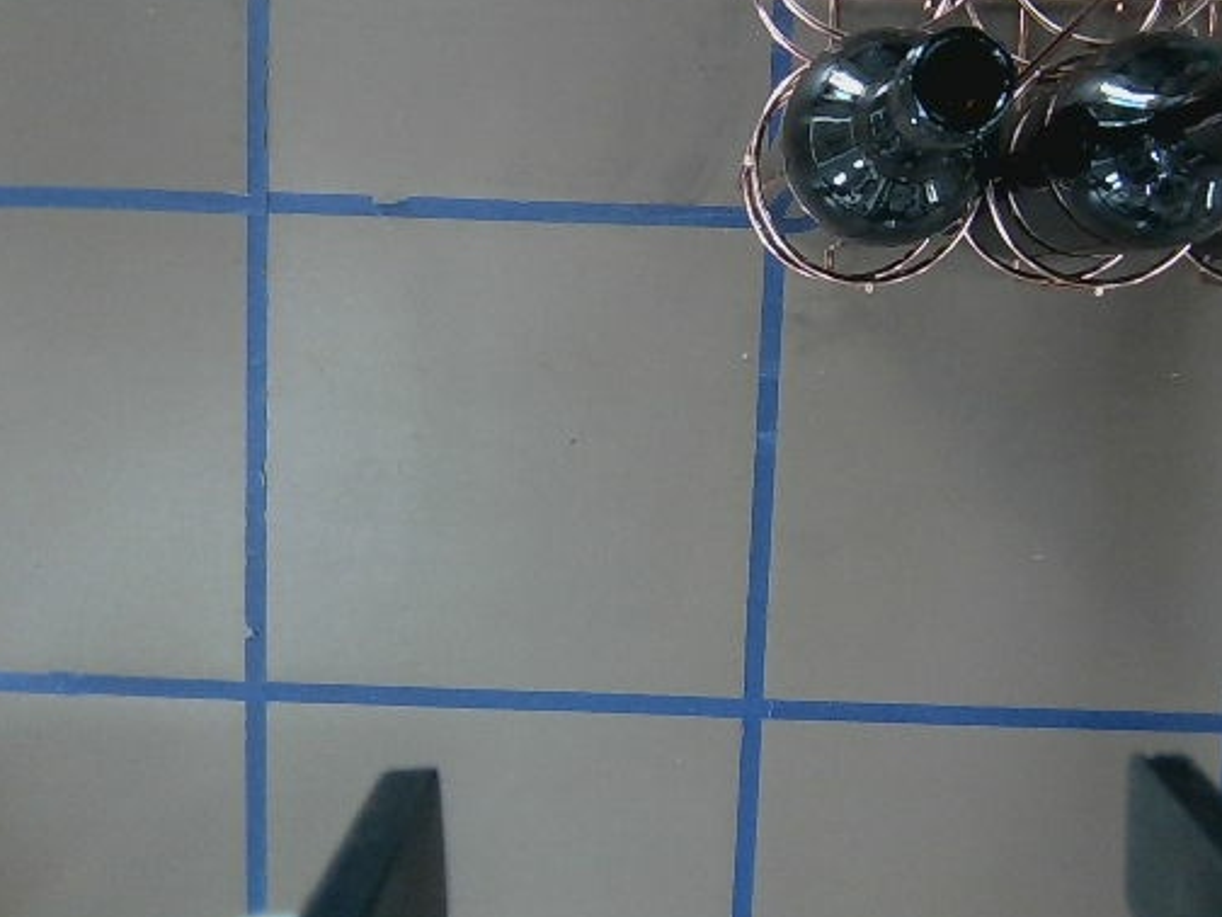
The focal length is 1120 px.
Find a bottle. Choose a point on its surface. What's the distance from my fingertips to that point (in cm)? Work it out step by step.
Where the fingertips would meet: pixel (779, 784), depth ≈ 16.0 cm
Bottle: pixel (917, 86), depth ≈ 27.1 cm
Ahead = object depth − fingertip depth = 27.1 − 16.0 = 11.1 cm
Right of the fingertips ≈ 4.1 cm
Down from the fingertips ≈ -12.7 cm
Distance = √(ahead² + right² + down²) = √(11.1² + 4.1² + (-12.7)²) = 17.4 cm
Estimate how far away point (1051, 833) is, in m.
0.559
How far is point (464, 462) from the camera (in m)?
0.540
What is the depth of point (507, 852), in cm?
56.2
